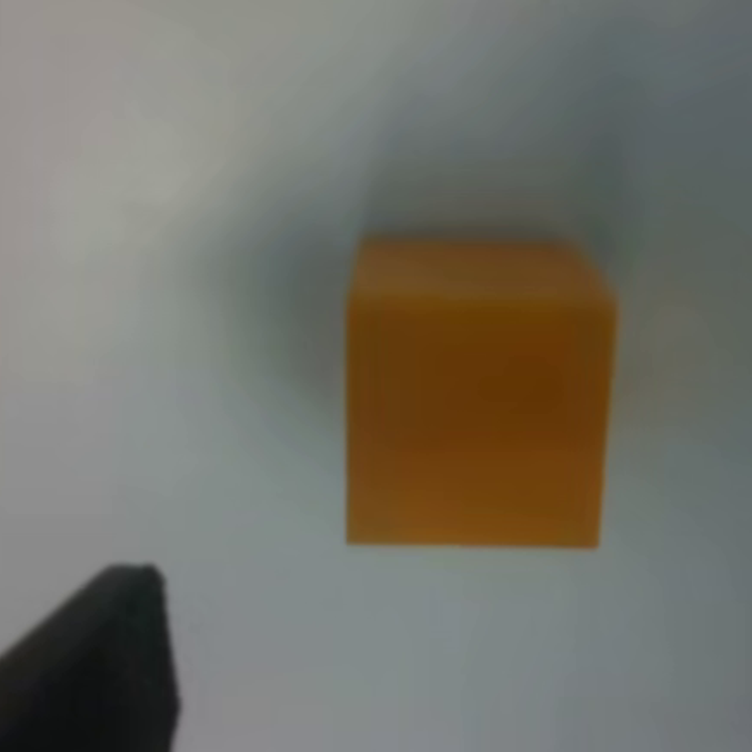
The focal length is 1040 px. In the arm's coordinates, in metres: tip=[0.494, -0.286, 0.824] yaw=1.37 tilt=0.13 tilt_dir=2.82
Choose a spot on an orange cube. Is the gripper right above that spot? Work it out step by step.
Orange cube: pixel (480, 342)
Going straight down, the gripper lands at: (466, 491)
Error right in the picture ≈ 0.002 m
Error up in the picture ≈ 0.023 m
Picture right, in the arm's axes = (cos(yaw), sin(yaw)) = (cos(1.37), sin(1.37)) = (0.199, 0.980)
Picture up, in the arm's axes = (-sin(yaw), cos(yaw)) = (-0.980, 0.199)
Move = error right * picture right + error up * picture up = 0.002 * (0.199, 0.980) + 0.023 * (-0.980, 0.199) = (-0.022, 0.007) m
Goal = tip + move = (0.494, -0.286) + (-0.022, 0.007) = (0.472, -0.279) m
Distance to move = sqrt((-0.022)^2 + 0.007^2) = 0.023 m
Lined up (within 0.02 m)? 0.023 >= 0.02, so no
